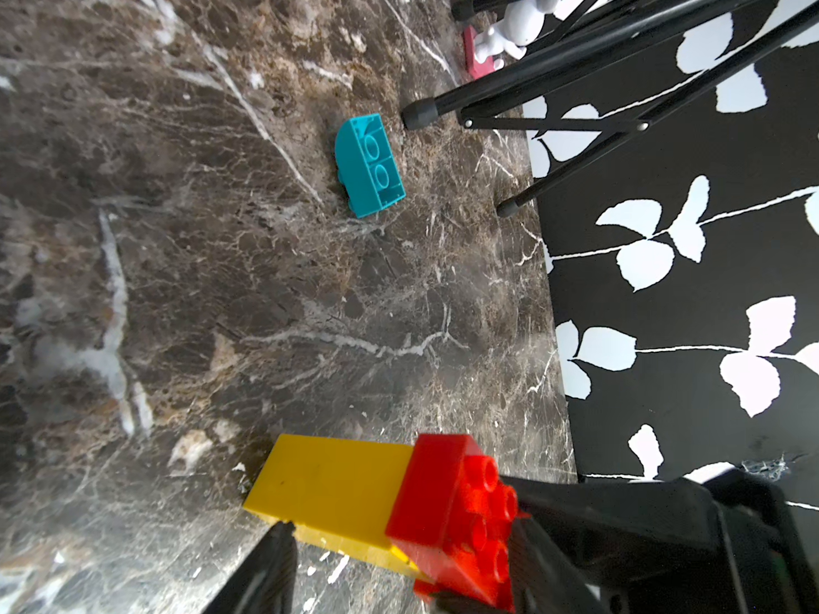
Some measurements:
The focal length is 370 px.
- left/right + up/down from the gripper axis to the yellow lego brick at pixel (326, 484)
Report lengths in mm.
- Move 25 mm to the left and 21 mm down.
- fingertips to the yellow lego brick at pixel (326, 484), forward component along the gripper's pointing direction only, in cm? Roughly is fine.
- Still 3 cm.
